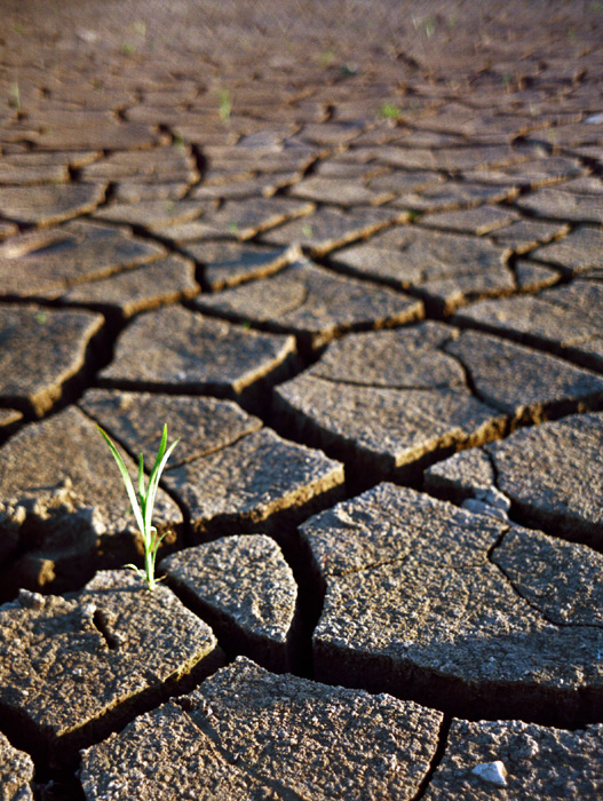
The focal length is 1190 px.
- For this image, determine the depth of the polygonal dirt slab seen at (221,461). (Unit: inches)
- Roughly 24.9 in
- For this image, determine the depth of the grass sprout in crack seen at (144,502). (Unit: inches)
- Roughly 21.5 in
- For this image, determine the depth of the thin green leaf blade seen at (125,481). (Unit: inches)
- Roughly 21.0 in
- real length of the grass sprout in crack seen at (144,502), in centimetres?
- Roughly 7.5 cm
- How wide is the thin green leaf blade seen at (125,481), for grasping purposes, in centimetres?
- Roughly 0.4 cm
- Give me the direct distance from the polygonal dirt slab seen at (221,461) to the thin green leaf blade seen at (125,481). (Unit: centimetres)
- Roughly 10.7 cm
